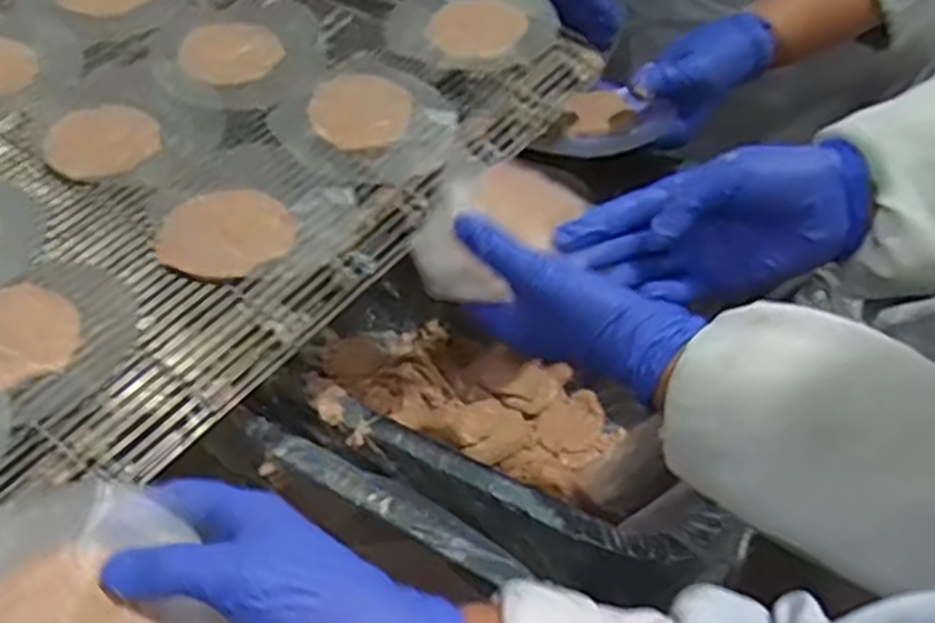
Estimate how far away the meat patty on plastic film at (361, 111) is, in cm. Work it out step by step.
Edge pixels: (266, 118), (457, 118)
Physical size ≈ 12.5 cm
Size in pixels = 457 − 266 = 191 px
Focal length ≈ 840 px
Depth = focal length × physical size / size in pixels = 840 × 12.5 / 191 = 55.0 cm
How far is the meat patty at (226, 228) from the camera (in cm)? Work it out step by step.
Edge pixels: (155, 242), (298, 227)
Physical size ≈ 8.5 cm
Size in pixels = √((298 − 155)² + (242 − 227)²) = 144 px
Depth = focal length × physical size / size in pixels = 840 × 8.5 / 144 = 49.6 cm
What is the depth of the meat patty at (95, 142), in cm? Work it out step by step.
Edge pixels: (42, 153), (160, 127)
Physical size ≈ 7.8 cm
Size in pixels = √((160 − 42)² + (153 − 127)²) = 121 px
Depth = focal length × physical size / size in pixels = 840 × 7.8 / 121 = 54.1 cm
